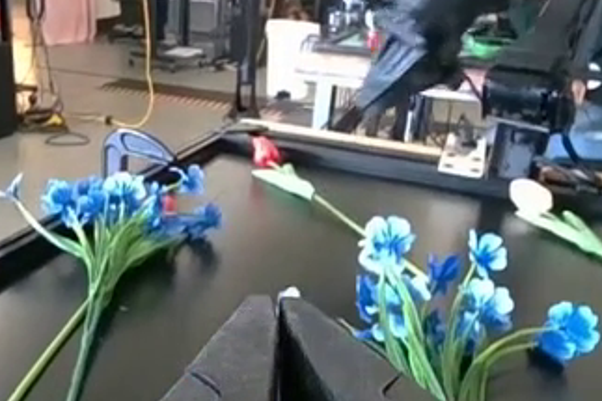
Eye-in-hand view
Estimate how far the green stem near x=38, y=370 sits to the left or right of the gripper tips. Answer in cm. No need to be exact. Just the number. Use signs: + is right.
-12

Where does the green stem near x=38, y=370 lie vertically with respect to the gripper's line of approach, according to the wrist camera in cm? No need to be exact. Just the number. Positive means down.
15

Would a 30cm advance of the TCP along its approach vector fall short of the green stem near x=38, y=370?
No.

